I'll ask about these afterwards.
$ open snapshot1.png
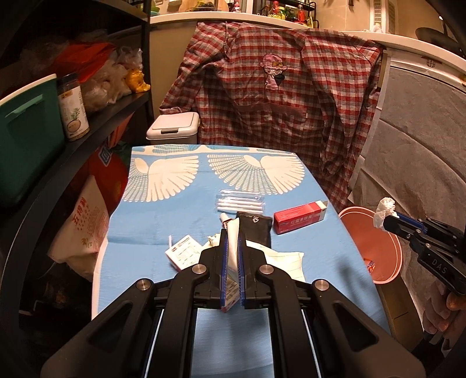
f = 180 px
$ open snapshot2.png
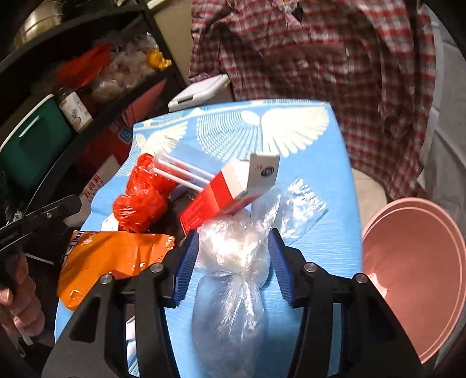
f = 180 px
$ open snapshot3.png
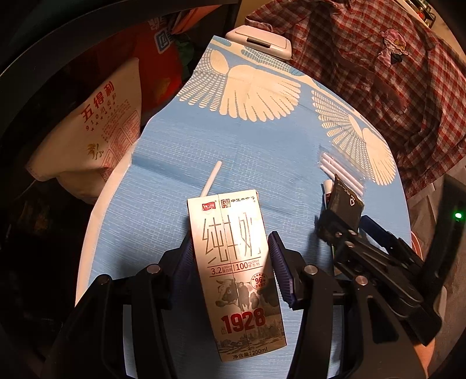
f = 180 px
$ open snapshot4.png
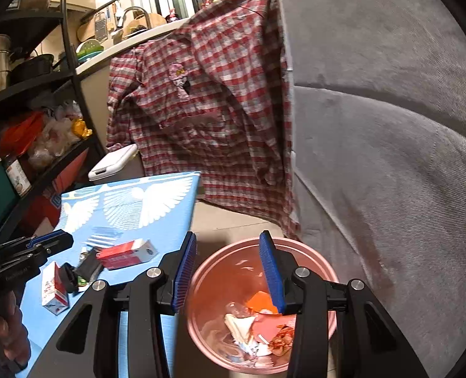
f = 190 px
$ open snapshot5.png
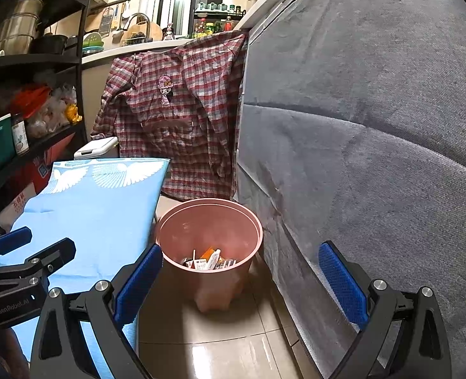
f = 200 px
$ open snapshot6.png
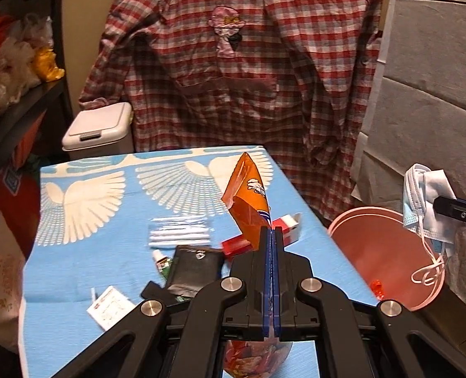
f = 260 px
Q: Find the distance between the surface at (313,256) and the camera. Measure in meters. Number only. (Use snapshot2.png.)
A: 0.138
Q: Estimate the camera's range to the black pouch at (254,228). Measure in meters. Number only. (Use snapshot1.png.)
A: 0.316
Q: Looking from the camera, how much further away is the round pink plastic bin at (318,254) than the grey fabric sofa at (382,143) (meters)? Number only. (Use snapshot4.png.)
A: 0.163
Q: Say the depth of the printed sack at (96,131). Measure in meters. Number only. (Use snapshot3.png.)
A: 0.198
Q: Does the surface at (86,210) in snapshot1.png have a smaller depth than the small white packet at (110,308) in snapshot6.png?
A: No
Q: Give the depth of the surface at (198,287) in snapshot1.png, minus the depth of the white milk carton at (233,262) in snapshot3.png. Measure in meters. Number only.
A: -0.030
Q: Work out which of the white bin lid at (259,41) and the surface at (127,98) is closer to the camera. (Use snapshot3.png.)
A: surface at (127,98)
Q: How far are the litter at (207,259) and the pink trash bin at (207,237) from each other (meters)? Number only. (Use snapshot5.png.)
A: 0.069
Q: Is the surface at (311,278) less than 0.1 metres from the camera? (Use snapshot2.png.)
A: Yes
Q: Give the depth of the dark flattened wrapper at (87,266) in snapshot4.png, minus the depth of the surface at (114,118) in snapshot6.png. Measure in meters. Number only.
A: -0.373
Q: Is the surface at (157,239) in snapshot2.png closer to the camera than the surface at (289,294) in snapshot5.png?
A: Yes
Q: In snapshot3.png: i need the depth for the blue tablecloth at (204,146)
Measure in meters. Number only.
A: 0.177
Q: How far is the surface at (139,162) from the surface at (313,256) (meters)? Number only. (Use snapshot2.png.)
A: 0.227
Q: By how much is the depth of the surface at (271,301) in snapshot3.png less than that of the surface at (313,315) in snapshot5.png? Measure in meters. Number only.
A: 0.135
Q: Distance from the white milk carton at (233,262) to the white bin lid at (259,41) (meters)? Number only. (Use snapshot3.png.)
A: 0.509
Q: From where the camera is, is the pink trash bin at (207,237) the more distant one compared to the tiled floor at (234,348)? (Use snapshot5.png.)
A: Yes
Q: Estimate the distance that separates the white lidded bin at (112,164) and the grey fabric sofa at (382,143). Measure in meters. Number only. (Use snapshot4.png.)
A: 0.797
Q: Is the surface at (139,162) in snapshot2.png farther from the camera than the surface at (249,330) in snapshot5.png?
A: No
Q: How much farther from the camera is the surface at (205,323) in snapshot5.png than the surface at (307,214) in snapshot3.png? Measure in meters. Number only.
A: 0.287
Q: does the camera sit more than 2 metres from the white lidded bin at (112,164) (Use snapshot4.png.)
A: No
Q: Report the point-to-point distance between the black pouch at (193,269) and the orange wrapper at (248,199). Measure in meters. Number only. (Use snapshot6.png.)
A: 0.213
